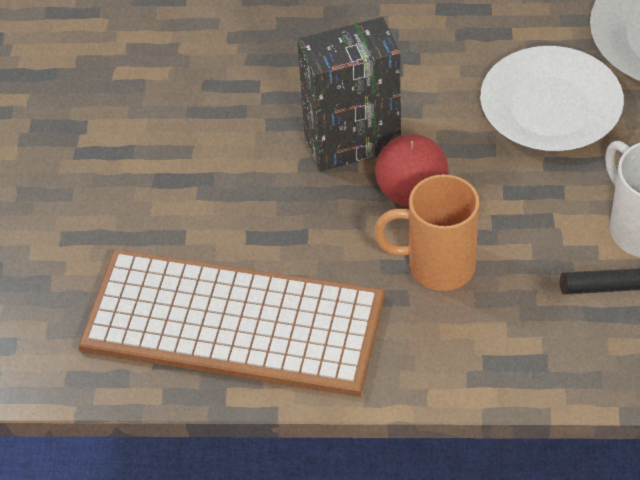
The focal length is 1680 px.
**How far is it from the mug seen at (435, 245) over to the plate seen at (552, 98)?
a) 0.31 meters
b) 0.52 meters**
a

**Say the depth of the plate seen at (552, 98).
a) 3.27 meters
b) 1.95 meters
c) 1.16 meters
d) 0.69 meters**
b

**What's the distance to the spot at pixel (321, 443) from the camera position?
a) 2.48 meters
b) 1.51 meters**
a

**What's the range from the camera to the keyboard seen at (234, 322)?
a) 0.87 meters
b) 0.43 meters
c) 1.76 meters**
c

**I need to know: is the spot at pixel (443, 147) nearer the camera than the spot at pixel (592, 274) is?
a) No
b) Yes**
a

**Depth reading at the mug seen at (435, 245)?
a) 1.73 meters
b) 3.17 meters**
a

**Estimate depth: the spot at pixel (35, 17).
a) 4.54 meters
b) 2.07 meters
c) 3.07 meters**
b

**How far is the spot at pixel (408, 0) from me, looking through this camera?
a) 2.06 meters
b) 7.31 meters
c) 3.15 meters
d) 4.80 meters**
a

